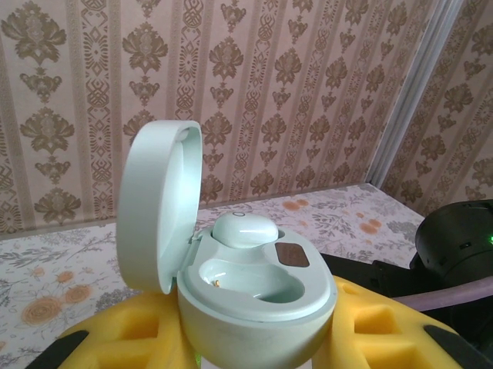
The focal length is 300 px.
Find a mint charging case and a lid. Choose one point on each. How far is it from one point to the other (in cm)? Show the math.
Mint charging case: at (253, 307), depth ≈ 5.9 cm
Lid: at (154, 207), depth ≈ 5.3 cm
Offset across the image ≈ 2.7 cm
Depth offset = 5.9 - 5.3 = 0.6 cm
Total distance = √(offset across the image² + depth offset²) = √(2.7² + 0.6²) = 2.8 cm
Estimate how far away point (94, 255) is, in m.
0.461
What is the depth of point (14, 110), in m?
0.420
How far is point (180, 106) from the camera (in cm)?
53.9
